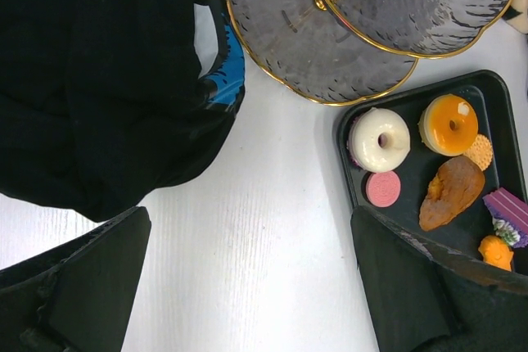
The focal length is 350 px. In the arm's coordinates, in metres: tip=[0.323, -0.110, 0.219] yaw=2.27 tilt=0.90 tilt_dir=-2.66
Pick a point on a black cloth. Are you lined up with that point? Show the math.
Black cloth: at (52, 118)
Where the gripper would land if lowered vertically: (196, 186)
Gap right in the image: about -0.115 m
Gap up in the image: about 0.057 m
Image right, in the arm's axes = (cos(yaw), sin(yaw)) = (cos(2.27), sin(2.27)) = (-0.644, 0.765)
Image up, in the arm's axes = (-sin(yaw), cos(yaw)) = (-0.765, -0.644)
Move = gap right * image right + gap up * image up = -0.115 * (-0.644, 0.765) + 0.057 * (-0.765, -0.644) = (0.030, -0.125) m
Target = tip + move = (0.323, -0.110) + (0.030, -0.125) = (0.353, -0.235) m
Distance to move = sqrt(0.030^2 + (-0.125)^2) = 0.129 m
Lined up (within 0.02 m)? 0.129 >= 0.02, so no
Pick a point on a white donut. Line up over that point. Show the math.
White donut: at (380, 135)
Where the gripper would land if lowered vertically: (196, 186)
Gap right in the image: about 0.197 m
Gap up in the image: about 0.053 m
Image right, in the arm's axes = (cos(yaw), sin(yaw)) = (cos(2.27), sin(2.27)) = (-0.644, 0.765)
Image up, in the arm's axes = (-sin(yaw), cos(yaw)) = (-0.765, -0.644)
Move = gap right * image right + gap up * image up = 0.197 * (-0.644, 0.765) + 0.053 * (-0.765, -0.644) = (-0.167, 0.117) m
Target = tip + move = (0.323, -0.110) + (-0.167, 0.117) = (0.156, 0.007) m
Distance to move = sqrt((-0.167)^2 + 0.117^2) = 0.204 m
Lined up before moving (within 0.02 m)? 0.204 >= 0.02, so no
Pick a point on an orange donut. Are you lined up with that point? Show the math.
Orange donut: at (447, 124)
Where the gripper would land if lowered vertically: (196, 186)
Gap right in the image: about 0.280 m
Gap up in the image: about 0.065 m
Image right, in the arm's axes = (cos(yaw), sin(yaw)) = (cos(2.27), sin(2.27)) = (-0.644, 0.765)
Image up, in the arm's axes = (-sin(yaw), cos(yaw)) = (-0.765, -0.644)
Move = gap right * image right + gap up * image up = 0.280 * (-0.644, 0.765) + 0.065 * (-0.765, -0.644) = (-0.230, 0.172) m
Target = tip + move = (0.323, -0.110) + (-0.230, 0.172) = (0.093, 0.062) m
Distance to move = sqrt((-0.230)^2 + 0.172^2) = 0.287 m
Lined up (within 0.02 m)? 0.287 >= 0.02, so no
